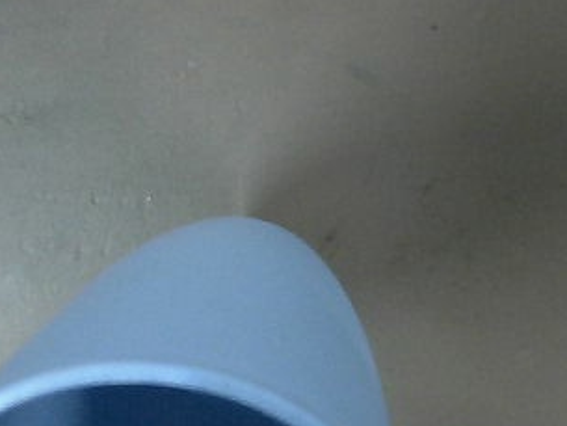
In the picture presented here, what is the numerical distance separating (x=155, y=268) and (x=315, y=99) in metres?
0.081

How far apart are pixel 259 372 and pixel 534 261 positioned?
13.7cm

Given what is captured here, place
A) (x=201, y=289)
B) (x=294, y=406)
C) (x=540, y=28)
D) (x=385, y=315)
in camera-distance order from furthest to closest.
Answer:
(x=385, y=315) → (x=540, y=28) → (x=201, y=289) → (x=294, y=406)

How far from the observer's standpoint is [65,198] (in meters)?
0.256

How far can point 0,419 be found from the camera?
164mm

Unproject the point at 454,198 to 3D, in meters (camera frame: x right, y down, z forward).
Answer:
(0.049, -0.004, 0.244)

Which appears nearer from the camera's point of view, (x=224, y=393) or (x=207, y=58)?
(x=224, y=393)

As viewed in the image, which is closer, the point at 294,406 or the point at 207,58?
the point at 294,406

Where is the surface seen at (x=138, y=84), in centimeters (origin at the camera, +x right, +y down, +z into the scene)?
(-4.1, -3.6, 24.6)

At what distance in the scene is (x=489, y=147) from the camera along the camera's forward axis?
240 millimetres

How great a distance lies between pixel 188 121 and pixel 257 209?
3.2cm

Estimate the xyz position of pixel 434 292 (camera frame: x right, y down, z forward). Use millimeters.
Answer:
(44, 23, 251)

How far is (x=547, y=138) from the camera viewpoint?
0.780ft

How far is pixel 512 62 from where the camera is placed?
0.767 ft

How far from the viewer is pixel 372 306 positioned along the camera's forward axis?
0.253m

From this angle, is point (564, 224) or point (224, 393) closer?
point (224, 393)

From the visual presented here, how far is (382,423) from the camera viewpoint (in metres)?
0.156

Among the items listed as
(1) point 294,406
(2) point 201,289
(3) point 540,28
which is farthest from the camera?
(3) point 540,28

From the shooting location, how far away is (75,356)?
13.5 centimetres

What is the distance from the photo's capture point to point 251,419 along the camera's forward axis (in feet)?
0.745

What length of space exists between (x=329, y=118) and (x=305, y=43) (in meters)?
0.022

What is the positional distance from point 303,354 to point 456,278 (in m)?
0.111

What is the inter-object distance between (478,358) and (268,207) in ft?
0.250
